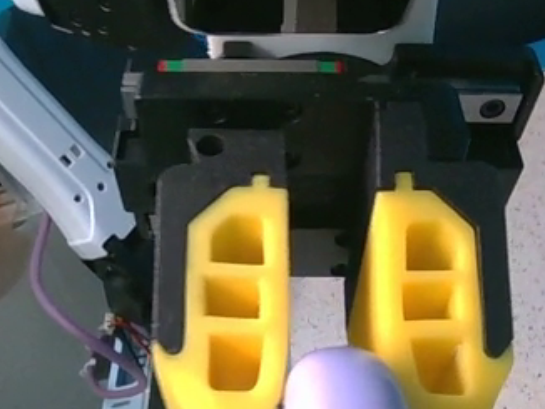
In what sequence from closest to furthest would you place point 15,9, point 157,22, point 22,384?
1. point 157,22
2. point 22,384
3. point 15,9

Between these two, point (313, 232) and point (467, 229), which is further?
point (313, 232)

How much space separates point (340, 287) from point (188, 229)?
1.503ft

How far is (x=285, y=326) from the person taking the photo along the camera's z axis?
0.122 m

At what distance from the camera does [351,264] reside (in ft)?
0.559

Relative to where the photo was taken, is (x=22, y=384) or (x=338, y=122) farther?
(x=22, y=384)

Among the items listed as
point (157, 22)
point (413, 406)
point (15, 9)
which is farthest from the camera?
point (15, 9)

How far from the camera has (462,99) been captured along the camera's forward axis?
0.498 feet

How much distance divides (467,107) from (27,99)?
1.126 ft

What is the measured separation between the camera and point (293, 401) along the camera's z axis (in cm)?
9.9

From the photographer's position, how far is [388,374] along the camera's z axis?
0.333 feet

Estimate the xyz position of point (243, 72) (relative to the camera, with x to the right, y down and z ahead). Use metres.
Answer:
(-0.006, -0.029, 0.146)

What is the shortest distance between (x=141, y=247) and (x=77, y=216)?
52 mm

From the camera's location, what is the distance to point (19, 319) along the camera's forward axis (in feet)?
2.247

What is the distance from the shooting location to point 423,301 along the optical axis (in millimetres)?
125

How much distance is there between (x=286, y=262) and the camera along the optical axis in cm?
12.6

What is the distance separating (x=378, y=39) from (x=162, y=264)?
0.072 metres

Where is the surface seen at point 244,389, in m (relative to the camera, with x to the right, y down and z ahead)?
(-0.005, 0.036, 0.124)

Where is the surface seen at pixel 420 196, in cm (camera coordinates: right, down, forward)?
(2.9, -0.2, 13.0)

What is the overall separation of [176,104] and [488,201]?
0.068m

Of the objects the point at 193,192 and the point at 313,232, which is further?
the point at 313,232

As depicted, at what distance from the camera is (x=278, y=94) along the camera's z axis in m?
0.142

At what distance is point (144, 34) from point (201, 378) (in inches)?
6.81
